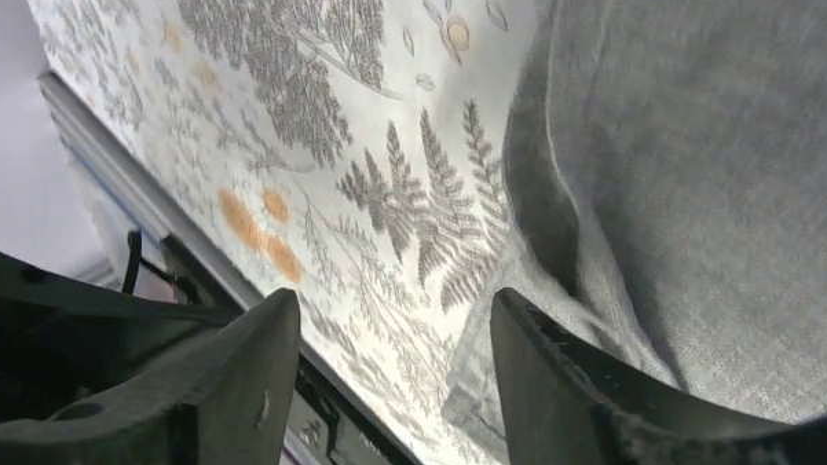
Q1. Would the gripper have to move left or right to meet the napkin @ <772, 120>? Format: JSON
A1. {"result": "right"}

